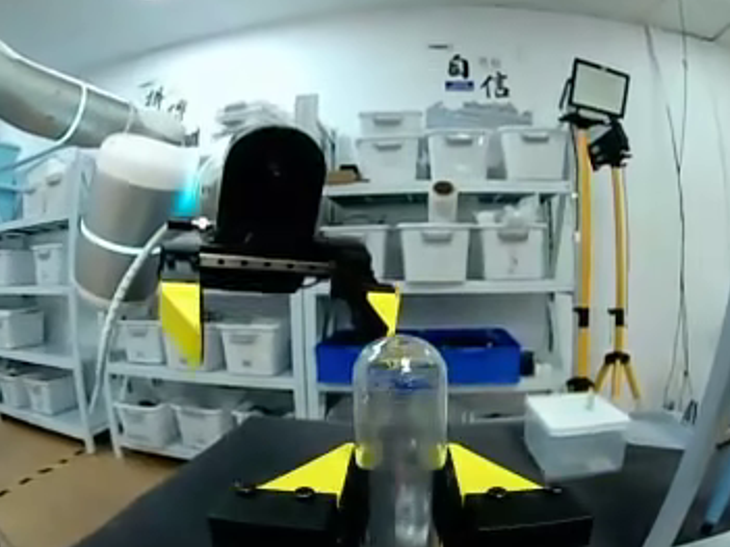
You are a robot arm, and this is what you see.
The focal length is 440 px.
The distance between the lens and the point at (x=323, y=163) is 0.9 feet.
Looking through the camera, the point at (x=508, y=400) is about 6.7 feet away.
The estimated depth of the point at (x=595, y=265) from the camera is 6.9 feet.
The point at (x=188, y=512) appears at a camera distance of 1.2 feet.
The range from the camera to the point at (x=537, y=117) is 7.2 feet.
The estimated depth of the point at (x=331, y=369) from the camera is 5.9 feet.
